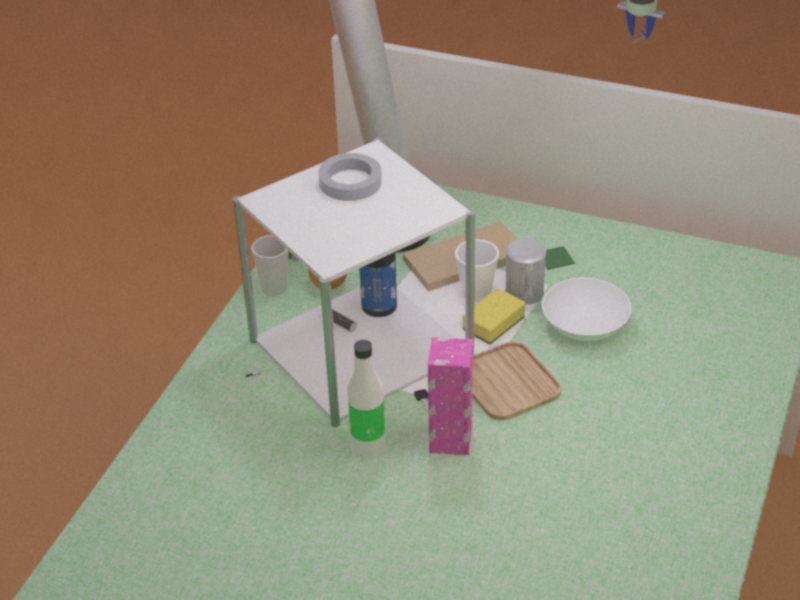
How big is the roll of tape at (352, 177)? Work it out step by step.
Physical span ≈ 10.7 cm
Edges: (319, 177), (381, 177)
Span in pixels = 381 − 319 = 62 px
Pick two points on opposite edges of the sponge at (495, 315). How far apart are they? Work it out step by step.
Physical span ≈ 7.6 cm
Edges: (483, 299), (508, 330)
Span in pixels = √((508 − 483)² + (330 − 299)²) = 40 px
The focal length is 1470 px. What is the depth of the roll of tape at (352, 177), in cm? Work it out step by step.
Depth = focal length × physical span / span in pixels = 1470 × 10.7 / 62 = 253.7 cm
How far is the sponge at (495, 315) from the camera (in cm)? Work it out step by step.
Depth = focal length × physical span / span in pixels = 1470 × 7.6 / 40 = 279.3 cm
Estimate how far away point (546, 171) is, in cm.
306.6
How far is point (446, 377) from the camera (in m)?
2.385
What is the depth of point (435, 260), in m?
2.872
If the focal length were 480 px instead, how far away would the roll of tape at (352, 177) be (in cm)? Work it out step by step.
Depth = focal length × physical span / span in pixels = 480 × 10.7 / 62 = 82.8 cm
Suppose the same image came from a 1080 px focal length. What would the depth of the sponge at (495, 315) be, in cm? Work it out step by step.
Depth = focal length × physical span / span in pixels = 1080 × 7.6 / 40 = 205.2 cm
